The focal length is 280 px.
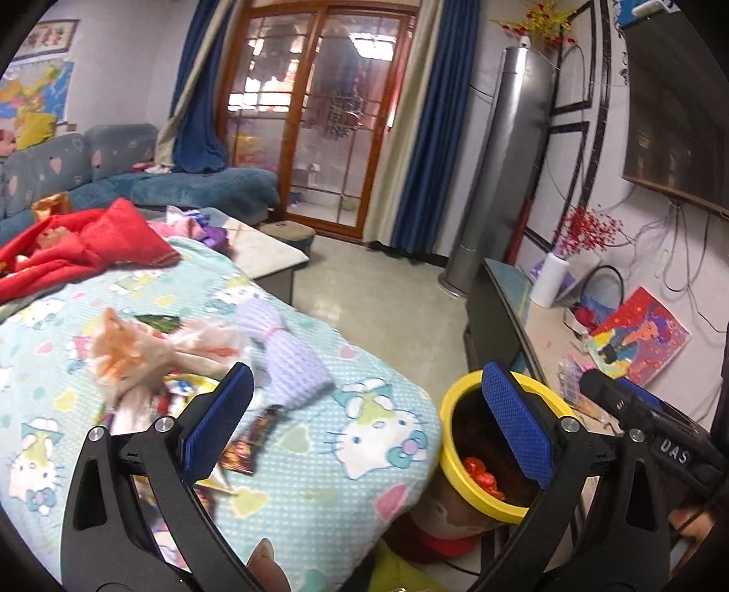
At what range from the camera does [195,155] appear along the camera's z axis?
1.880 m

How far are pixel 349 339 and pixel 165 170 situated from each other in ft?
6.631

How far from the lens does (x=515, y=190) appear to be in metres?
1.518

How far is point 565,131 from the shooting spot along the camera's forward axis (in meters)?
1.173

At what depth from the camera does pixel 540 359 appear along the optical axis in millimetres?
615

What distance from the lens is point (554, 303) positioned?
3.113ft

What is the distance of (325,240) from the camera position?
225.4 cm

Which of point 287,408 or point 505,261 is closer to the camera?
point 287,408

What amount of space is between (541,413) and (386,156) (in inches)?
78.31

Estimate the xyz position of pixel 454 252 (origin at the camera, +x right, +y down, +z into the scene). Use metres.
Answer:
(0.610, -0.260, 1.833)

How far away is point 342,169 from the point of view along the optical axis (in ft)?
7.399

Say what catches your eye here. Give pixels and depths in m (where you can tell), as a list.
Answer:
- red garment (91, 246)
- blue sofa (136, 186): 1.425 m
- yellow-rimmed bin (455, 460): 0.274 m
- Hello Kitty cloth (364, 428): 0.238 m
- folded lilac cloth (291, 359): 0.260 m

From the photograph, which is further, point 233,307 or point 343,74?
point 343,74

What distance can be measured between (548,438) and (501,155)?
70.00 inches

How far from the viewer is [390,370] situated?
12.83 inches

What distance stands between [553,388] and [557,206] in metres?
1.220

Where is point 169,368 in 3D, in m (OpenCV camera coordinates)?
(-0.175, 0.070, 0.201)

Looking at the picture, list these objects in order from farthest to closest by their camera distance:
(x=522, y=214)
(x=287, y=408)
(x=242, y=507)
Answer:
(x=522, y=214) → (x=287, y=408) → (x=242, y=507)
